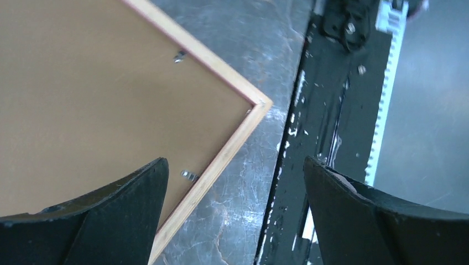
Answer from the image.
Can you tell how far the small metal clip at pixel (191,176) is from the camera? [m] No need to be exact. 0.27 m.
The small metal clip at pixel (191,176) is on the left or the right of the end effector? Looks like left.
